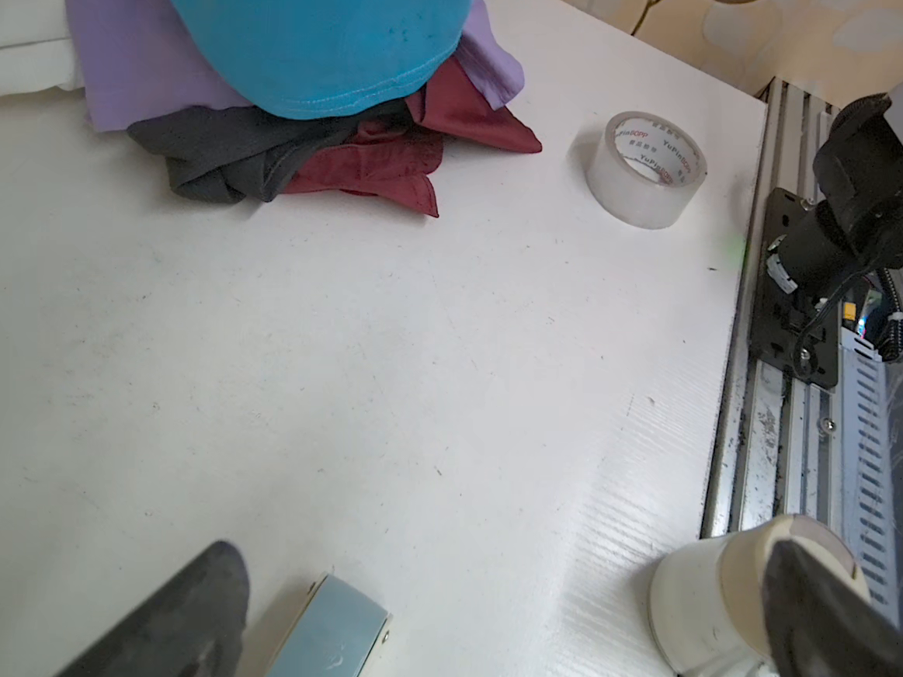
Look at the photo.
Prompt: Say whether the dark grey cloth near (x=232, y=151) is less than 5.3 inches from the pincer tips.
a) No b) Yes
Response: a

